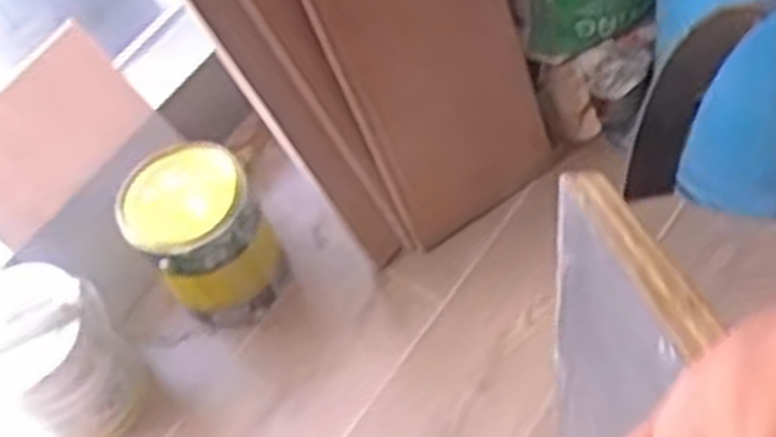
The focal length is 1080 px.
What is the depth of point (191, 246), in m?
1.351
